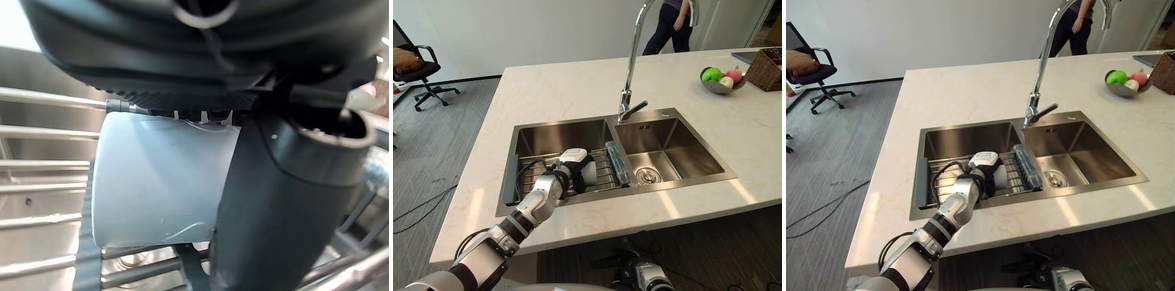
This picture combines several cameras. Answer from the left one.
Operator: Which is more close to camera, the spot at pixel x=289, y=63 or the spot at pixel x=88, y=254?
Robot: The spot at pixel x=289, y=63
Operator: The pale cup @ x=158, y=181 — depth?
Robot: 7.7 cm
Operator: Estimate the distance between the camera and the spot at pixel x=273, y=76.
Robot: 5.2 cm
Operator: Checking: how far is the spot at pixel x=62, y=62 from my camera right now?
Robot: 4.4 cm
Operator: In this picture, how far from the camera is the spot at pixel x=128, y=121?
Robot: 8.1 cm
